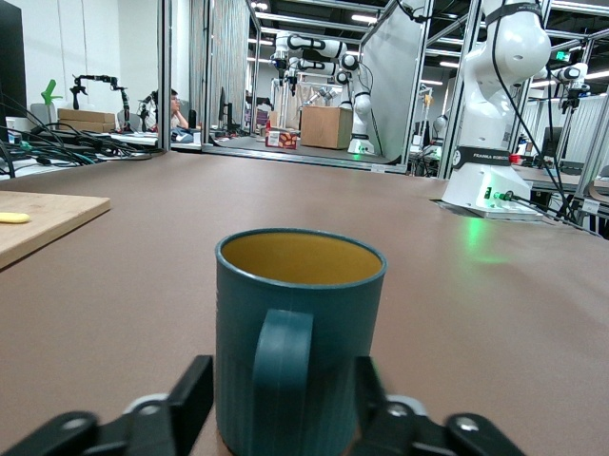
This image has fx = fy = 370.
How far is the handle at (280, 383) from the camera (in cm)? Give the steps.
Real span: about 1.8 cm
Endpoints: (253, 381), (306, 386)
Span in the image = sqrt((306 - 253)^2 + (386 - 381)^2) = 53 px
Depth = focal length * real span / span in the image = 370 * 1.8 / 53 = 12.6 cm
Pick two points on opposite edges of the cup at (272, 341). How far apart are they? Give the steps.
Real span: about 6.7 cm
Endpoints: (216, 341), (370, 342)
Span in the image = sqrt((370 - 216)^2 + (342 - 341)^2) = 154 px
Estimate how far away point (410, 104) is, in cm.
225.2
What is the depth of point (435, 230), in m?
0.66
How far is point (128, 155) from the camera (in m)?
1.33
